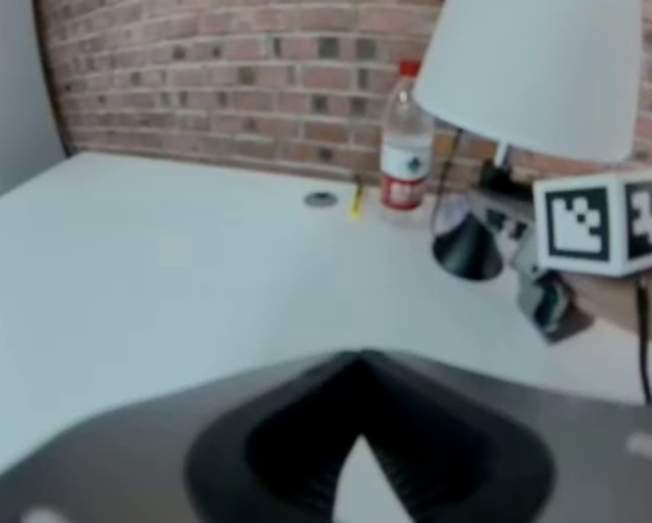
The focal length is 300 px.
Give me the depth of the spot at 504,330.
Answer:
294 mm
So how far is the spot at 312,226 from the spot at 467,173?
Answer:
382 mm
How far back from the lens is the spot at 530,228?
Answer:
213 mm
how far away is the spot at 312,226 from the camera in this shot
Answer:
435 mm
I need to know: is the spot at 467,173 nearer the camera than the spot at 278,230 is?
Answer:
no
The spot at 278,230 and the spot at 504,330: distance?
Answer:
312 mm
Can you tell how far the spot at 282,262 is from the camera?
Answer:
385 mm
